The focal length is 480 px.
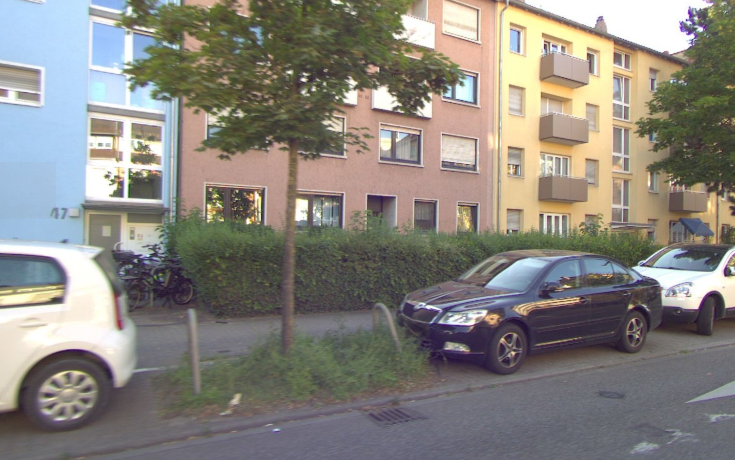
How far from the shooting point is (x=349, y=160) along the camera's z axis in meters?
18.2

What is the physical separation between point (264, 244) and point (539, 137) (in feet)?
58.5

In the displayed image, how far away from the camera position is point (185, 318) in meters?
8.63

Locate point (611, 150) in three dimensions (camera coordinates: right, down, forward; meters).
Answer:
(13.47, -4.20, 26.37)

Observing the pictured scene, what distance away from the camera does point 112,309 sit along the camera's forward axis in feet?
14.3

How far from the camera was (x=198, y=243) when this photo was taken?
8.63 m

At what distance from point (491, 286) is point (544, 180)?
17.5 m

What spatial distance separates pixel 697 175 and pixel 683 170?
33.7 inches

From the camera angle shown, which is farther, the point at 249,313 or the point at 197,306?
the point at 197,306

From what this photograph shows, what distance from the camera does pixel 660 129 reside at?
11746 millimetres

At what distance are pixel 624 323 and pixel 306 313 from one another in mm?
5463

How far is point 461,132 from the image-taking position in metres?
20.9

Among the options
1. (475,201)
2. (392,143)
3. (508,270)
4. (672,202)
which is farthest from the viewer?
(672,202)

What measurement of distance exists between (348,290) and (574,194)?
16850mm

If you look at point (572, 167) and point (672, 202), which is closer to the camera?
point (572, 167)

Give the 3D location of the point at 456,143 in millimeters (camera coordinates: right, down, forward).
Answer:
(3863, -3612, 20870)

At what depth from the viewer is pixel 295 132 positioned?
5.17m

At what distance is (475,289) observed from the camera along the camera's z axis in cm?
647

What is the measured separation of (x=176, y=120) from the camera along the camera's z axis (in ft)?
49.9

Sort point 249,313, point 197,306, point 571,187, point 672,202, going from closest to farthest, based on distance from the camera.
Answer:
point 249,313 < point 197,306 < point 571,187 < point 672,202

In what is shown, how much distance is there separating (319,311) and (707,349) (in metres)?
6.56

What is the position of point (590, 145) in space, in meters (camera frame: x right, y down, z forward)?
(11.58, -4.19, 24.86)
